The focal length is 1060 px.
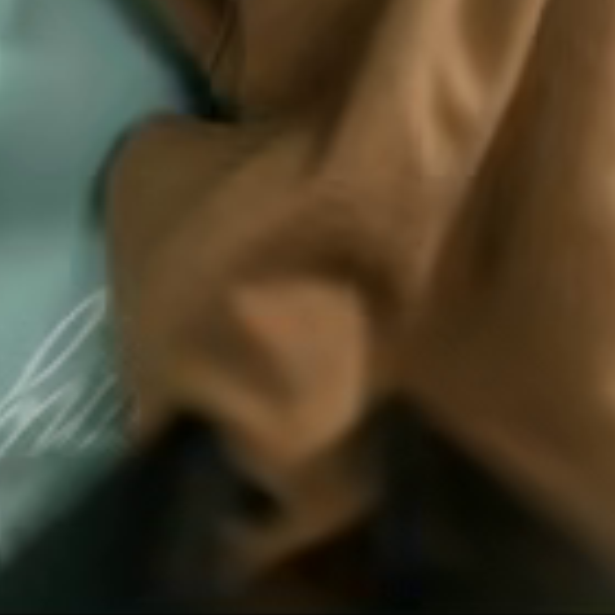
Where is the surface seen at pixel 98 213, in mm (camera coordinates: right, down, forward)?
(-36, -16, 184)

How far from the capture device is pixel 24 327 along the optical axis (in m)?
0.185

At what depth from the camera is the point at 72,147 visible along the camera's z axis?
168 mm

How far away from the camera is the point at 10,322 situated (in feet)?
0.596

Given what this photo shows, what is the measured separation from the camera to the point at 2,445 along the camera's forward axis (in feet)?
0.661

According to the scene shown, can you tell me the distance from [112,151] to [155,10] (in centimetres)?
2.5

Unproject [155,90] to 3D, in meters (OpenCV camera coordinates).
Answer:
(-0.026, -0.037, 0.177)

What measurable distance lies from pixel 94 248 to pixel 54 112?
0.034 meters

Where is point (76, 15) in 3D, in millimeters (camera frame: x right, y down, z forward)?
(-34, -43, 152)

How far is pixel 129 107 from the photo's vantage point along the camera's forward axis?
0.572 feet

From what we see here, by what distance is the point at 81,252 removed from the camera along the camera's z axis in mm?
186

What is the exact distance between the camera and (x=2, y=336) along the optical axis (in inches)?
7.16

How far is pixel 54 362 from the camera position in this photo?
20.0cm

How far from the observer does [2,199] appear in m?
0.162
